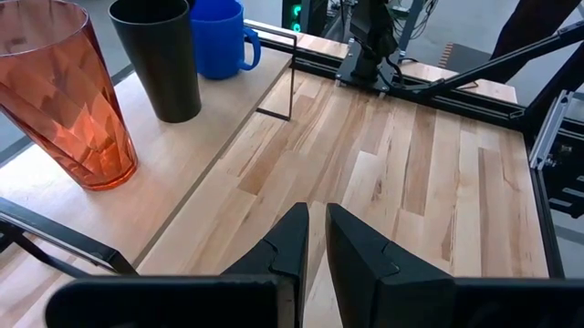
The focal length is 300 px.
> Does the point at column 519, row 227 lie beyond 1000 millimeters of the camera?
no
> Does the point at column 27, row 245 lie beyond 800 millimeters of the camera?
no
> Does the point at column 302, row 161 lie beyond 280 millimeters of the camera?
yes
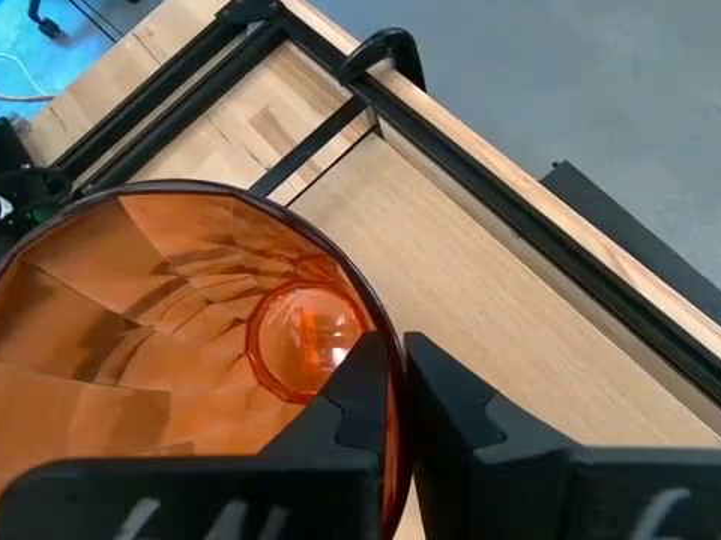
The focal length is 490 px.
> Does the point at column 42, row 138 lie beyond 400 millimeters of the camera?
yes
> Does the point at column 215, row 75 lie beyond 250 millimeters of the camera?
yes
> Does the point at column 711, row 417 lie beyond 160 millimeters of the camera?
yes
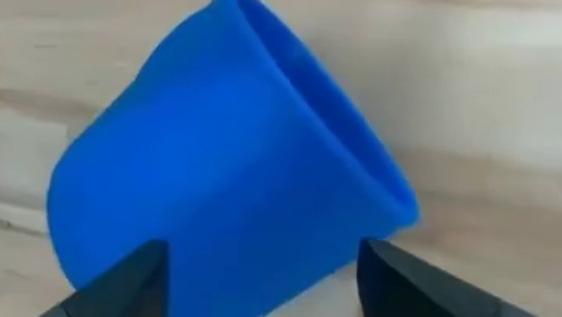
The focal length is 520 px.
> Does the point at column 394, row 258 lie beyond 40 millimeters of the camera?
yes
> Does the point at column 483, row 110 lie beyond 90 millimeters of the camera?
yes
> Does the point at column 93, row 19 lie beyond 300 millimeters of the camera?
no
